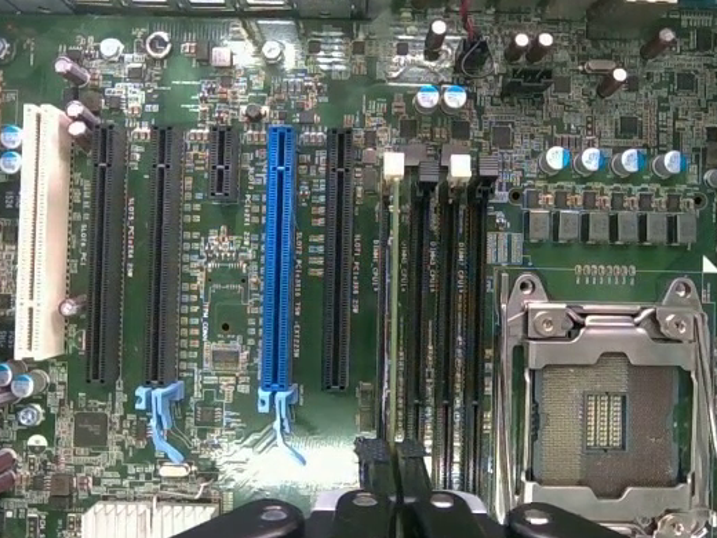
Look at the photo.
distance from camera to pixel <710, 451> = 19 centimeters
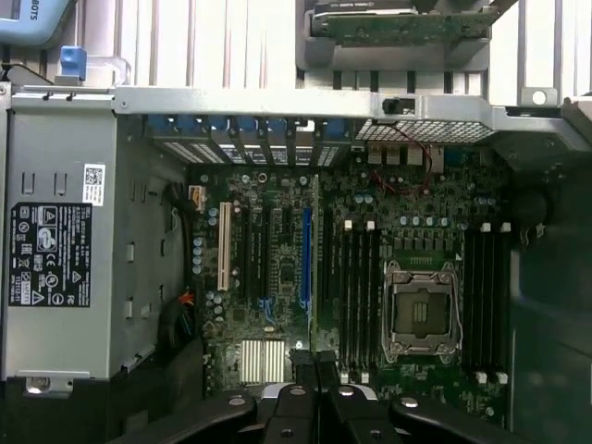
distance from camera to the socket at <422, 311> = 36 centimeters
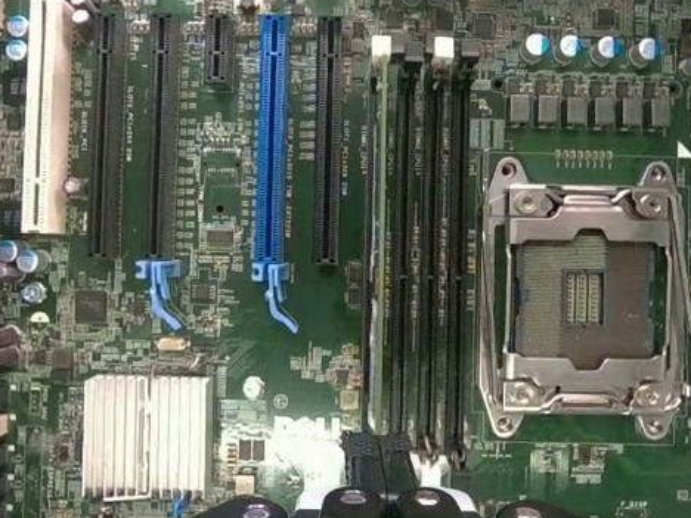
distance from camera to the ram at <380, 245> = 22 centimeters
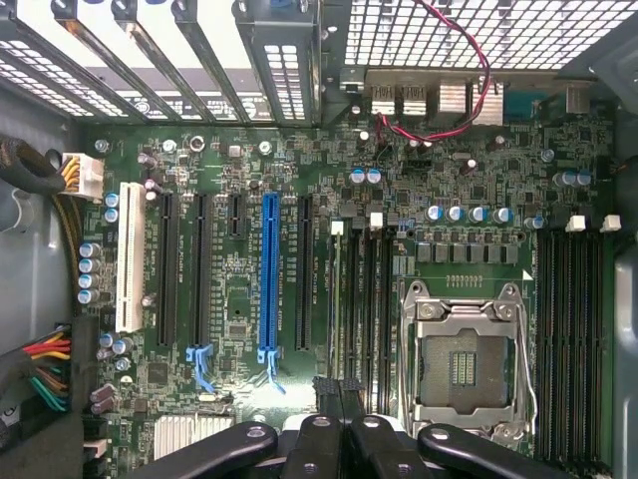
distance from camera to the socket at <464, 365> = 23 centimeters
